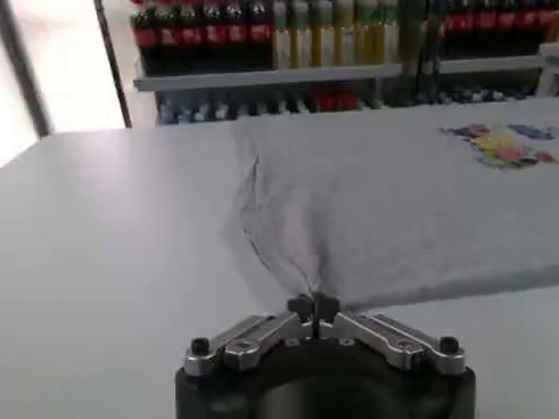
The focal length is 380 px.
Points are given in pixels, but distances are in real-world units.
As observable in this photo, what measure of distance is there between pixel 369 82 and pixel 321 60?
0.203 m

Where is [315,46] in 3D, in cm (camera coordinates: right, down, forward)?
(11.9, -53.0, 122.0)

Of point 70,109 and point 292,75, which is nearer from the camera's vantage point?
point 292,75

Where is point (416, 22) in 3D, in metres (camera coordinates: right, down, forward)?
(0.420, -0.575, 1.143)

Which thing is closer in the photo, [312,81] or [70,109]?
[312,81]

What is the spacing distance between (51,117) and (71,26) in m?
0.462

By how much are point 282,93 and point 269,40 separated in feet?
0.597

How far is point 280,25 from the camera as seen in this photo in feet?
3.904

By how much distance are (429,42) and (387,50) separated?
0.149 meters

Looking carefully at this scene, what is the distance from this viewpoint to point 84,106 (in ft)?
6.203

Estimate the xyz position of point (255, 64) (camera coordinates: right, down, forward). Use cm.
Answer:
(-7.8, -47.9, 124.9)

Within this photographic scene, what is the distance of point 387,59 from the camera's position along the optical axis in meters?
1.261

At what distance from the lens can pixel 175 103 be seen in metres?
1.280

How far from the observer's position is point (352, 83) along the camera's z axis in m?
1.306

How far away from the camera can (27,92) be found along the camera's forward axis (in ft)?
5.908

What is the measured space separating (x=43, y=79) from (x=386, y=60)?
1580 mm

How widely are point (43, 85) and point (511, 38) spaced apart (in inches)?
78.45

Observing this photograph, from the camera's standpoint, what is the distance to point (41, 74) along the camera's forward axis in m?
1.798

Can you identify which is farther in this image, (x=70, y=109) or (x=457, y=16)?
(x=70, y=109)

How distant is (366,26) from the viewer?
121.1cm

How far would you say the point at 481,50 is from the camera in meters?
1.247
